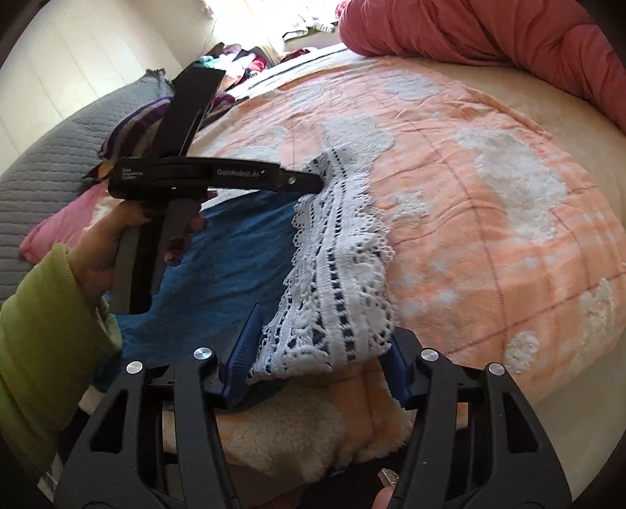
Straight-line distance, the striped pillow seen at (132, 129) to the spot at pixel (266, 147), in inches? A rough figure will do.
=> roughly 25 inches
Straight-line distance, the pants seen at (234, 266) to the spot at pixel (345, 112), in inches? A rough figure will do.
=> roughly 12 inches
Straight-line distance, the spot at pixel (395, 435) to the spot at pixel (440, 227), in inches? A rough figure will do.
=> roughly 5 inches
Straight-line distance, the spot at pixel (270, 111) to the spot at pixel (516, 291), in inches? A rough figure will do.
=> roughly 24 inches
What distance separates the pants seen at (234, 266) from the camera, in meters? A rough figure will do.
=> Estimated at 0.19 meters.
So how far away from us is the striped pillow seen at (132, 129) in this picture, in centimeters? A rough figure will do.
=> The depth is 59 centimeters.
